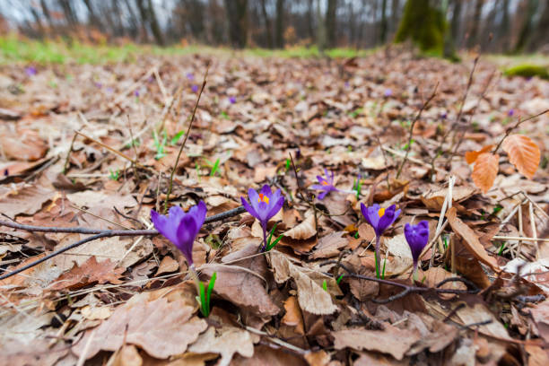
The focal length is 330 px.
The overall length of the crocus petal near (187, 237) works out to 0.035 m.
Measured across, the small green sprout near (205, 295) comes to 0.010 m.
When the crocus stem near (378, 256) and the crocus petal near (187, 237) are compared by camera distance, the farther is the crocus stem.
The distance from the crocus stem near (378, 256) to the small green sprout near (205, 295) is 0.141 m.
